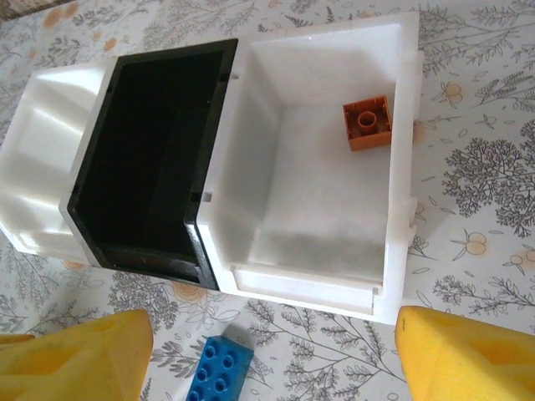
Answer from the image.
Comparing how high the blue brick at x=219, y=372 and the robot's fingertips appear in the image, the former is lower.
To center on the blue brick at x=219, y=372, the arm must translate left.
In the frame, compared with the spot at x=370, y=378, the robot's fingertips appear higher.
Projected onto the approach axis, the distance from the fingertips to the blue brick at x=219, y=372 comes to 8.7 cm.
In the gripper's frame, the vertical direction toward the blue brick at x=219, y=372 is down.
